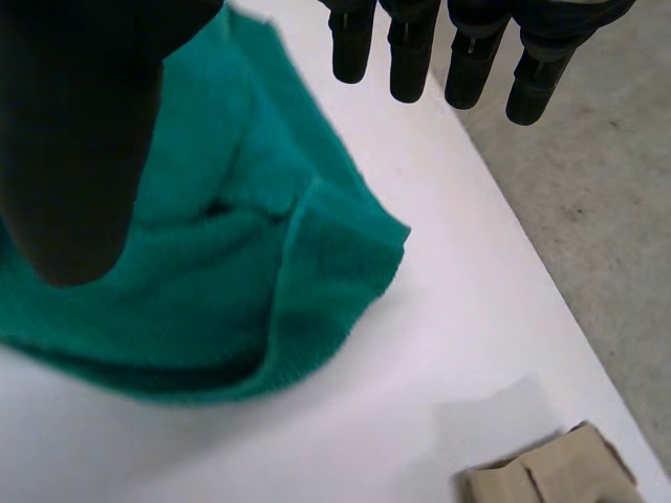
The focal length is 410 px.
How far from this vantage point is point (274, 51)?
41.5cm
